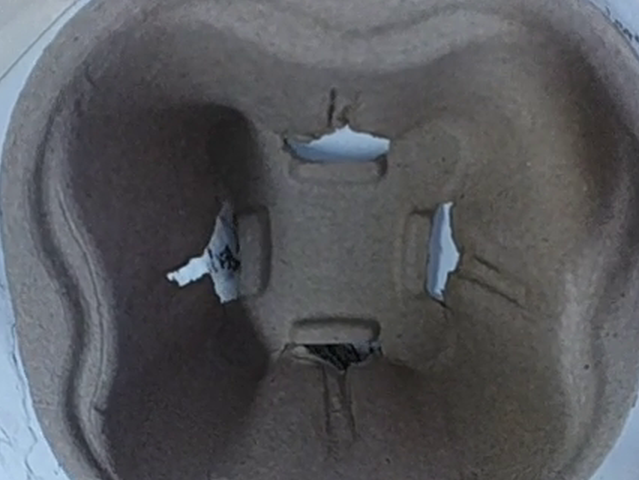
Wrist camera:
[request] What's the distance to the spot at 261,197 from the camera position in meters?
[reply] 0.108 metres
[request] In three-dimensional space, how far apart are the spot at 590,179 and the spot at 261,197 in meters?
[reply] 0.065 metres
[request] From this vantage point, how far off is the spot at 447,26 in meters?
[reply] 0.064 metres
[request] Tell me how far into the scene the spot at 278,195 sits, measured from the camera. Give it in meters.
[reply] 0.108 metres
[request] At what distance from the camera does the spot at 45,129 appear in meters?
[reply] 0.063 metres
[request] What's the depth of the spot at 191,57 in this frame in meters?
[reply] 0.073 metres
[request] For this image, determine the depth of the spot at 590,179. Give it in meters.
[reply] 0.072 metres
